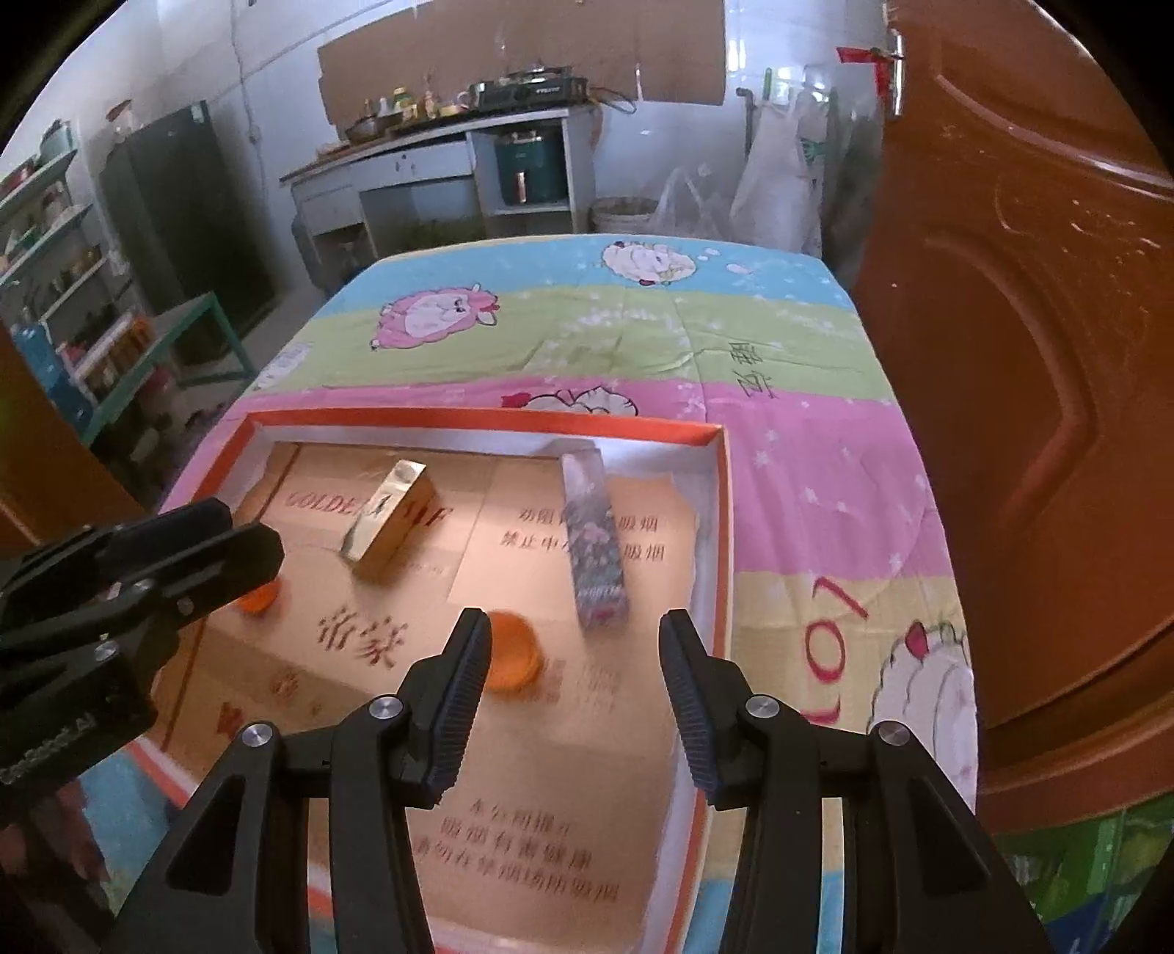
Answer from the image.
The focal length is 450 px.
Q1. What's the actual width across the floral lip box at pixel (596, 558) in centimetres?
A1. ~2.0 cm

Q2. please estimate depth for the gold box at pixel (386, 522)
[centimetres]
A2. ~19.5 cm

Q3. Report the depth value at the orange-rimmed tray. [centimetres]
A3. ~17.1 cm

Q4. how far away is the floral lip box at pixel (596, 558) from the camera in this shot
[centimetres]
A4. ~17.2 cm

